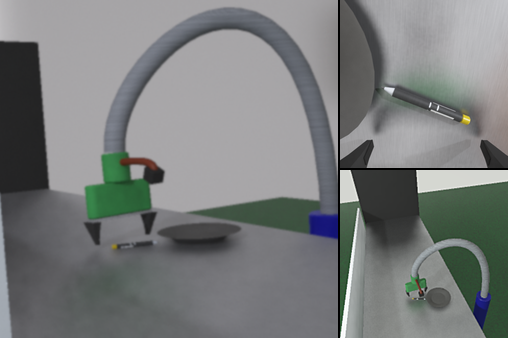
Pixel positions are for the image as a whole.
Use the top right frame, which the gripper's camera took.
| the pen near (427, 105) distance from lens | 132 millimetres. |
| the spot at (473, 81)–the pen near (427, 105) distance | 45 millimetres. |
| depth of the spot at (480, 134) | 152 millimetres. |
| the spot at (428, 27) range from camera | 114 millimetres. |
